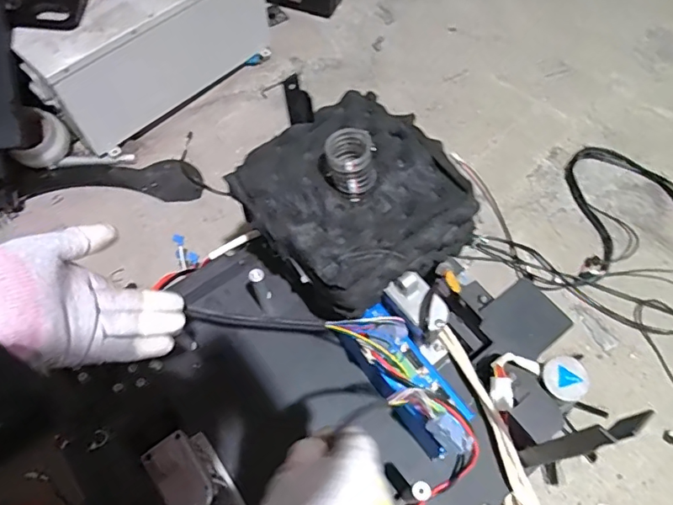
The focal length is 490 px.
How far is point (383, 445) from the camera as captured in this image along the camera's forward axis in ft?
1.76

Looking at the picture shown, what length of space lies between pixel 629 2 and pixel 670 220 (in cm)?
58.8

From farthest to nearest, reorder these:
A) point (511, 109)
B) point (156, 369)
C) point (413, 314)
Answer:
point (511, 109) → point (156, 369) → point (413, 314)

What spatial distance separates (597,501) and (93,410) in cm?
63.8

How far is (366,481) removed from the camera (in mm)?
256

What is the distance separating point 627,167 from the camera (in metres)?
0.89

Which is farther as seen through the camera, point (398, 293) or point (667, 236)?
point (667, 236)

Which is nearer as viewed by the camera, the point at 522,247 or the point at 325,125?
the point at 325,125

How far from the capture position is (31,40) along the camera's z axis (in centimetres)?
78.4

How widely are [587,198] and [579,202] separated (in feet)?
0.06

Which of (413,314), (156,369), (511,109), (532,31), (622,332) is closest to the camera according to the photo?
(413,314)

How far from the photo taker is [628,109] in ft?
3.16

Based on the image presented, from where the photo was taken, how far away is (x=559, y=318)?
2.048 feet

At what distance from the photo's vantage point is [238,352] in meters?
0.58

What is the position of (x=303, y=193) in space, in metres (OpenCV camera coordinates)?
(-0.034, -0.061, 0.506)

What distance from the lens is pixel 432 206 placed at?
0.48 metres

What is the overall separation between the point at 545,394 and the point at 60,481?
0.64m

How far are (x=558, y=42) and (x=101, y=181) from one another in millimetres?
967

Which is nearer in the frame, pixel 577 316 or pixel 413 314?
pixel 413 314

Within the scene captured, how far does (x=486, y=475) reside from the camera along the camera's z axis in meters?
0.51

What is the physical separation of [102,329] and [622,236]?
0.80 meters

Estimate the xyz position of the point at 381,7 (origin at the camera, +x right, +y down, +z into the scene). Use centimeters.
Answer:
(10.3, -56.3, 113.3)

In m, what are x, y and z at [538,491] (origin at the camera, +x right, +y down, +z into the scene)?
(0.267, 0.315, 0.652)
